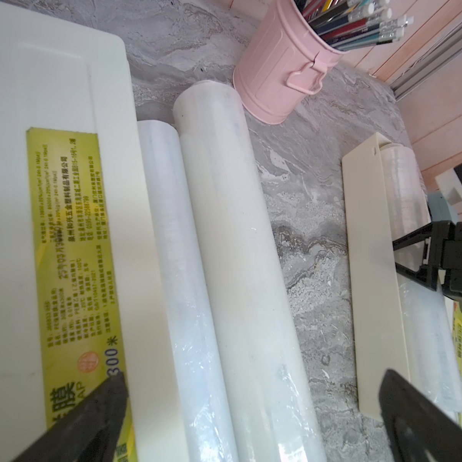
Depth aside, aligning with the yellow-green label at x=74, y=270 needs a move of 8.1 cm to the left and 2.1 cm up.
Depth aside, aligning with the pink pencil cup needs a move of 3.8 cm to the right and 12.0 cm up.
Measured along the approach axis, the fingertips are short of the pink pencil cup by 25.7 cm.
The forward distance from the fingertips along the gripper's axis to the yellow-green label at x=74, y=270 is 3.7 cm.
